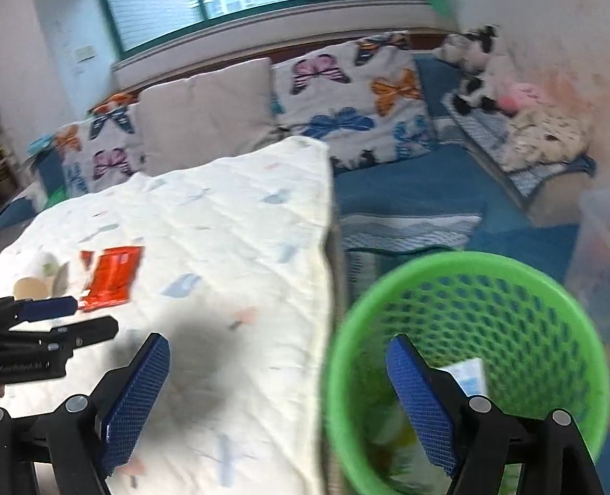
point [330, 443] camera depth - 200 millimeters
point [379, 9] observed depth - 1461 millimeters
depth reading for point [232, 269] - 353 millimeters
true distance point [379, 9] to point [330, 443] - 2030 millimeters
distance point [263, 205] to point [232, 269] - 126 millimeters
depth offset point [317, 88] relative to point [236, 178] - 505 millimeters
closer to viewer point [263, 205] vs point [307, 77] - point [263, 205]
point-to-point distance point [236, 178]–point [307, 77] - 707 millimeters
